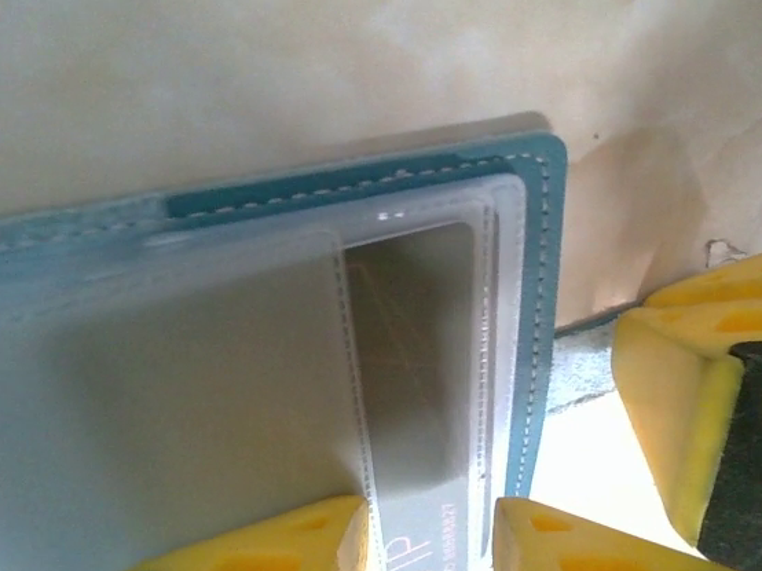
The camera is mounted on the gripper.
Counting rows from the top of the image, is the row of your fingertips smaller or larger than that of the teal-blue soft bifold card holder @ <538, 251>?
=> Larger.
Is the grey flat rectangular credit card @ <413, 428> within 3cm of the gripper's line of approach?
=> Yep.
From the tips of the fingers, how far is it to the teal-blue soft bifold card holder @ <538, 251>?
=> 50mm.
